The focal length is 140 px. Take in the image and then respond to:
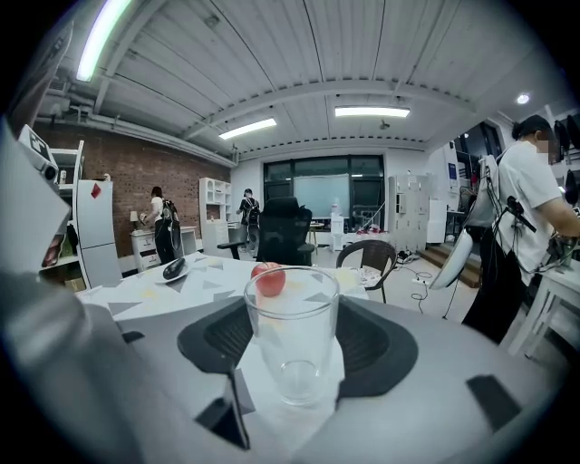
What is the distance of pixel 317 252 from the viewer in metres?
3.150

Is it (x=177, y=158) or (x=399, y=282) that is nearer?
(x=399, y=282)

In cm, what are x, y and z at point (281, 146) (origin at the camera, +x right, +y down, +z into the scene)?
(-35.4, -237.6, 352.7)

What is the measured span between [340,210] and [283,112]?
97.82 inches

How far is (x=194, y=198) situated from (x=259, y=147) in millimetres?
2300

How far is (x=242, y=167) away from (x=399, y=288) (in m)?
4.845

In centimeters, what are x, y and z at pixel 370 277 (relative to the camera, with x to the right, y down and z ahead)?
(64.9, 40.7, 104.3)

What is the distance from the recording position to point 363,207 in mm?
3508

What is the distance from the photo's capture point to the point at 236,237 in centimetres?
360.9

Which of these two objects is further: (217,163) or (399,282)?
(217,163)

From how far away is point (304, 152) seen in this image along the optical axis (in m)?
3.502

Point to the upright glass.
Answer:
(293, 336)

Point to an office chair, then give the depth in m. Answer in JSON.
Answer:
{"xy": [285, 230], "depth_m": 1.205}

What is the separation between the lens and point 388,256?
1016 mm

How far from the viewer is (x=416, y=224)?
2.486 m

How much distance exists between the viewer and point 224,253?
10.078 ft

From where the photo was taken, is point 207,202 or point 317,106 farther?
point 207,202

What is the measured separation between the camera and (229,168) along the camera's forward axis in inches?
162.22

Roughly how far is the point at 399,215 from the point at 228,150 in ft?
15.888
